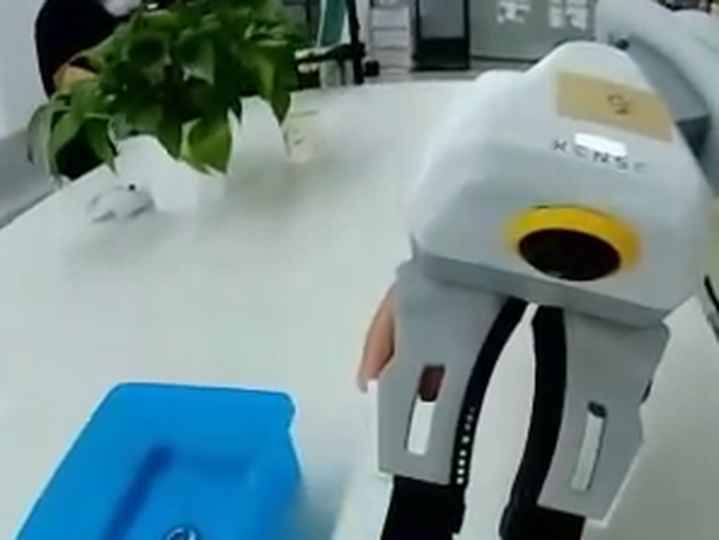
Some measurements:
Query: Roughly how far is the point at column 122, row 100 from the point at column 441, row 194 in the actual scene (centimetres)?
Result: About 60.2 centimetres.
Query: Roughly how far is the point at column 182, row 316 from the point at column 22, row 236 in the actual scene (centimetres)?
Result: About 62.7 centimetres.
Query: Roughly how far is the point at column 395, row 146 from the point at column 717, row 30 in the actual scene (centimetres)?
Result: About 80.5 centimetres.
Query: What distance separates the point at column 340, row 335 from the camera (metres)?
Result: About 0.387 metres.
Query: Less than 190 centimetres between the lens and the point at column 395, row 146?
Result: Yes.
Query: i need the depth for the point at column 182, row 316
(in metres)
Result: About 0.447 metres.
